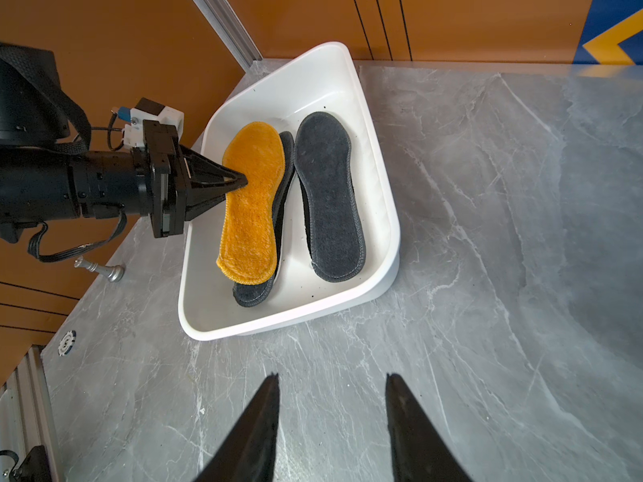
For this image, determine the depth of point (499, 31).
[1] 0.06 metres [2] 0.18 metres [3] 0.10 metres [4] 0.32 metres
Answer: 4
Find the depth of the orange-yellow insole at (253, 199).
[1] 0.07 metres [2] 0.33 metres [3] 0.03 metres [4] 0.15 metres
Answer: 2
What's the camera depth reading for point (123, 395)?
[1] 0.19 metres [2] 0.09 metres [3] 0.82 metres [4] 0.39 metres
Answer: 4
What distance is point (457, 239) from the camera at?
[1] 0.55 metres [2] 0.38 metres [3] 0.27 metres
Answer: 3
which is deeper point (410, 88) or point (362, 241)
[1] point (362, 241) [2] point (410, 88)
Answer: 2
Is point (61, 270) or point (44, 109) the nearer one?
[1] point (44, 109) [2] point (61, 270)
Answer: 1
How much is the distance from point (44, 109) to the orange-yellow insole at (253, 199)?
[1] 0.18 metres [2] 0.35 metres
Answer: 1
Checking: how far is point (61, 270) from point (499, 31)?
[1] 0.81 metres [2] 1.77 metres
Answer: 1
